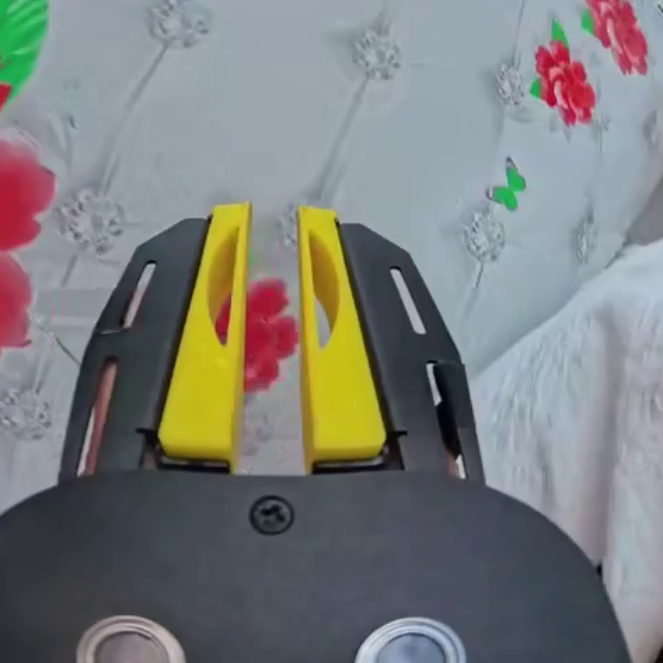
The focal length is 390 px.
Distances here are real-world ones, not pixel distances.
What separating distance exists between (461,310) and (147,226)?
0.180 meters

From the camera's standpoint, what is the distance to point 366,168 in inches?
7.52

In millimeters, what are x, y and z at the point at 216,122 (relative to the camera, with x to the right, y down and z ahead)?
(-53, -95, 158)

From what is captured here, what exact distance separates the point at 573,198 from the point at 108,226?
0.304 meters

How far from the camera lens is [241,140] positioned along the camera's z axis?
0.165 meters

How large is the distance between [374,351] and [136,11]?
0.607ft

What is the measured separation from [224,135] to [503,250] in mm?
182

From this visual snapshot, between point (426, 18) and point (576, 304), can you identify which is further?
point (576, 304)

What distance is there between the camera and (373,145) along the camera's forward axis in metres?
0.189

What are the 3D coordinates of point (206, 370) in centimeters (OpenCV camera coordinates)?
(-2.4, 0.8, 7.6)

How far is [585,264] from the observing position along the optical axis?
0.884ft

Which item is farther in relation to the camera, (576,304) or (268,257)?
(576,304)

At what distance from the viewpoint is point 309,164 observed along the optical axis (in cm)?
18.0

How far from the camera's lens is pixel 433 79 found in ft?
0.631

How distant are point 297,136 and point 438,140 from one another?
85mm

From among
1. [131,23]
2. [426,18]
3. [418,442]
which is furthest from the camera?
[426,18]

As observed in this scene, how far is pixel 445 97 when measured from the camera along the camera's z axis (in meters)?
0.198

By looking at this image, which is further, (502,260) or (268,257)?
(502,260)

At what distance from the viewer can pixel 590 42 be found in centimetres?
23.9

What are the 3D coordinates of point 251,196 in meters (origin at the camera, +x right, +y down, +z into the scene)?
(-0.037, -0.062, 0.174)

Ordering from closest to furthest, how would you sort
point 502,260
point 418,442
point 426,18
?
point 418,442, point 426,18, point 502,260

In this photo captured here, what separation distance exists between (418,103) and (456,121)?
2.8 cm

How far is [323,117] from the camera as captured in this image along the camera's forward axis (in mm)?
175
